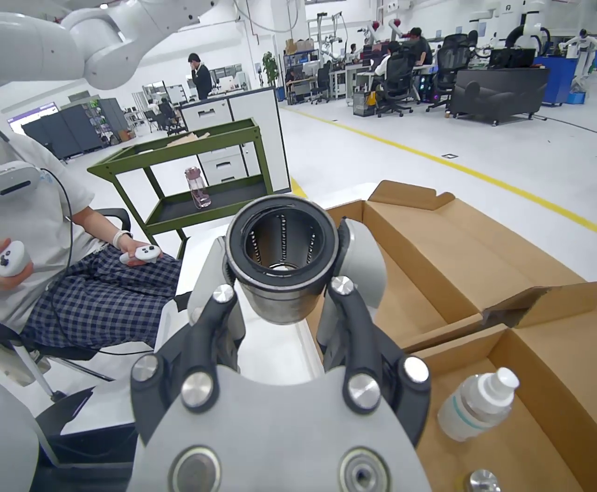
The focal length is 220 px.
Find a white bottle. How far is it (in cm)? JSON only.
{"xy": [476, 403], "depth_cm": 16.3}
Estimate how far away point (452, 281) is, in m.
0.293
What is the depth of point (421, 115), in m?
3.713
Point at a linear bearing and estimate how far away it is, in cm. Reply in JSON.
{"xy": [275, 299], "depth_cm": 10.1}
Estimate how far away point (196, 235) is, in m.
0.671
